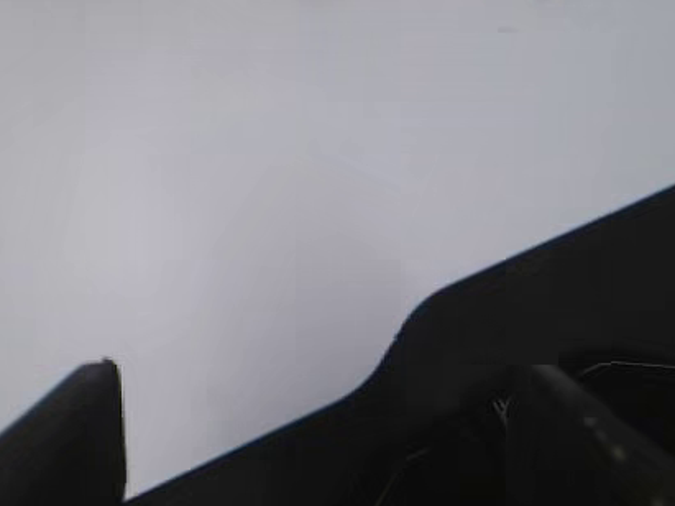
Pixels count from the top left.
**Is the spot at (x=13, y=150) more than 20 cm from where the picture was taken?**
yes

**depth from camera for the spot at (x=146, y=227)
(in cm)**
33.9

**Based on this photo, what's the distance between the spot at (x=81, y=437) and the spot at (x=413, y=61)? (in cm)**
29.6

**Measured from the camera, is the spot at (x=81, y=437) farther than the spot at (x=145, y=293)?**
no

**How far away does the spot at (x=413, y=61) sit from the point where this was shot? (in cm)**
36.5

**How far is the spot at (x=7, y=334) from me, looking through this camera? (in cm)**
32.6

